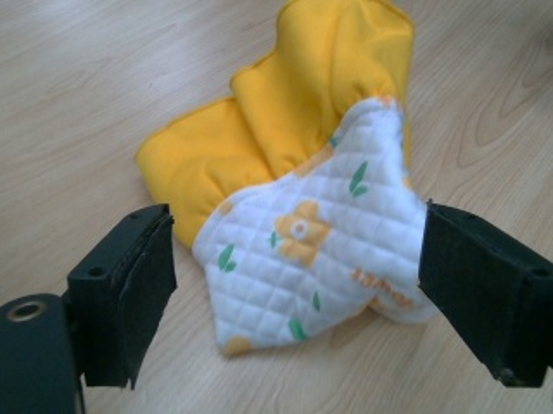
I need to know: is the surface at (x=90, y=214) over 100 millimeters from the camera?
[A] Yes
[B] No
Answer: [A] Yes
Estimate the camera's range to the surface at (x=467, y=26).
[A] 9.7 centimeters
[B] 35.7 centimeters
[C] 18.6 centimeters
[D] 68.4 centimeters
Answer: [B] 35.7 centimeters
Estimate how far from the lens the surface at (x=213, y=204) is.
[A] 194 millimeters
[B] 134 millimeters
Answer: [A] 194 millimeters
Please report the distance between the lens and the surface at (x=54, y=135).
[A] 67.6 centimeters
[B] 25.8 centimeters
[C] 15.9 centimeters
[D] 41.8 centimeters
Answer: [B] 25.8 centimeters
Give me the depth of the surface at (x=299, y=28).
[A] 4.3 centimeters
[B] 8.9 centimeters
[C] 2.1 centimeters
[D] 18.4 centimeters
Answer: [D] 18.4 centimeters
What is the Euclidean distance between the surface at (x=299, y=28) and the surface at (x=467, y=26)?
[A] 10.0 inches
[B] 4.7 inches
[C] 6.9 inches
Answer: [A] 10.0 inches
